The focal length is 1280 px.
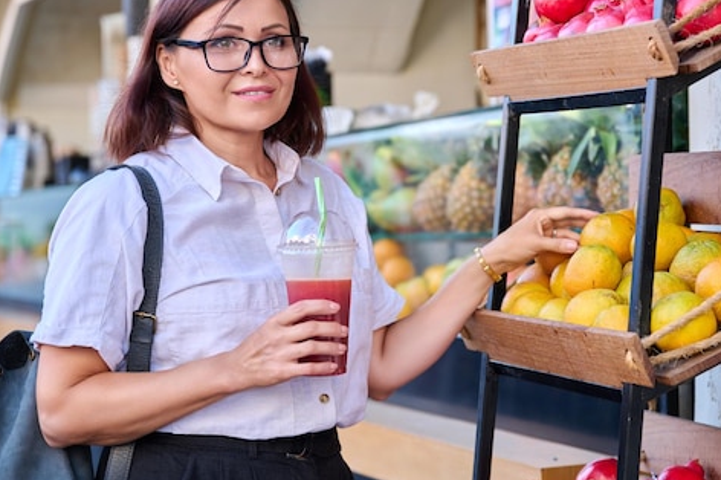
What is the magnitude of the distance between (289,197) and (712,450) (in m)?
0.95

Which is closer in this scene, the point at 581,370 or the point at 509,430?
the point at 581,370

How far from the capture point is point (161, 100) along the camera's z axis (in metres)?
2.34

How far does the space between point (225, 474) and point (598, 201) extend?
1792 millimetres

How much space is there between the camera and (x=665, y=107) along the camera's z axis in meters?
2.03

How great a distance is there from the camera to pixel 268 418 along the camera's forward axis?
214 centimetres

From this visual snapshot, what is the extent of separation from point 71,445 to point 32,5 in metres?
9.91

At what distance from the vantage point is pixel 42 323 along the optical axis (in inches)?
80.4

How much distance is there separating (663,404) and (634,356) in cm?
92

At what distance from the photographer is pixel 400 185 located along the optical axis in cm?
457

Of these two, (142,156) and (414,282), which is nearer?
(142,156)

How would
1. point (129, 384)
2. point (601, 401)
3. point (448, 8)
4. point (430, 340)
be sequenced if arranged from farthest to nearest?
point (448, 8) > point (601, 401) > point (430, 340) > point (129, 384)

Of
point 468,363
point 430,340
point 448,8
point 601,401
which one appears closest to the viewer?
point 430,340

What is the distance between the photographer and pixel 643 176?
2.03 m

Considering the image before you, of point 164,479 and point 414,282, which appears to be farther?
point 414,282

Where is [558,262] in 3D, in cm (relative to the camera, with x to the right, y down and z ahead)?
(38, 4, 247)

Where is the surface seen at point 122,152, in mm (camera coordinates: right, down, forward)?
(-425, -157, 2300)

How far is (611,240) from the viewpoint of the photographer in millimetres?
2290

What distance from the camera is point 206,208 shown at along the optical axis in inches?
86.3

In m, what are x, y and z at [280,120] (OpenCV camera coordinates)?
(-0.15, -0.23, 2.46)

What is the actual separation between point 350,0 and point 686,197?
4.76 meters

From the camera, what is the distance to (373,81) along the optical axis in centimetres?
751

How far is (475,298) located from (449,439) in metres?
1.18
